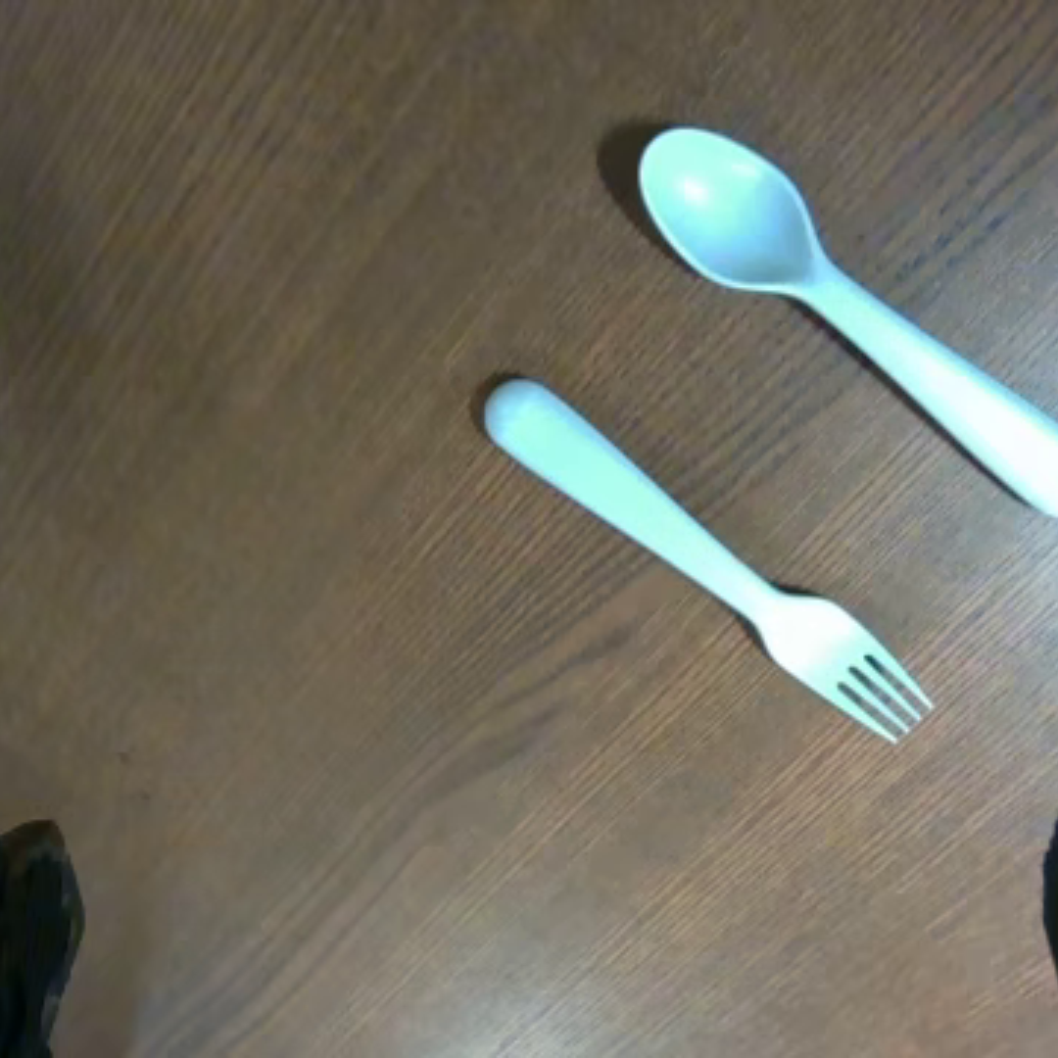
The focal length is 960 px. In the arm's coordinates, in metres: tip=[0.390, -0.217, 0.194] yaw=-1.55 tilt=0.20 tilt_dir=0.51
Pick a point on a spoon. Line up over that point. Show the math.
Spoon: at (724, 201)
Where the gripper would land: (602, 481)
Error right in the picture ≈ 0.031 m
Error up in the picture ≈ 0.079 m
Picture right, in the arm's axes = (cos(yaw), sin(yaw)) = (cos(-1.55), sin(-1.55)) = (0.021, -1.000)
Picture up, in the arm's axes = (-sin(yaw), cos(yaw)) = (1.000, 0.021)
Move = error right * picture right + error up * picture up = 0.031 * (0.021, -1.000) + 0.079 * (1.000, 0.021) = (0.080, -0.029) m
Goal = tip + move = (0.390, -0.217) + (0.080, -0.029) = (0.470, -0.246) m
Distance to move = sqrt(0.080^2 + (-0.029)^2) = 0.085 m
Already lined up (within 0.02 m)? 0.085 >= 0.02, so no
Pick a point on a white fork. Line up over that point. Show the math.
White fork: at (815, 636)
Where the gripper would land: (602, 481)
Error right in the picture ≈ 0.066 m
Error up in the picture ≈ -0.046 m
Picture right, in the arm's axes = (cos(yaw), sin(yaw)) = (cos(-1.55), sin(-1.55)) = (0.021, -1.000)
Picture up, in the arm's axes = (-sin(yaw), cos(yaw)) = (1.000, 0.021)
Move = error right * picture right + error up * picture up = 0.066 * (0.021, -1.000) + (-0.046) * (1.000, 0.021) = (-0.045, -0.067) m
Goal = tip + move = (0.390, -0.217) + (-0.045, -0.067) = (0.345, -0.284) m
Distance to move = sqrt((-0.045)^2 + (-0.067)^2) = 0.081 m
Already lined up (within 0.02 m)? 0.081 >= 0.02, so no
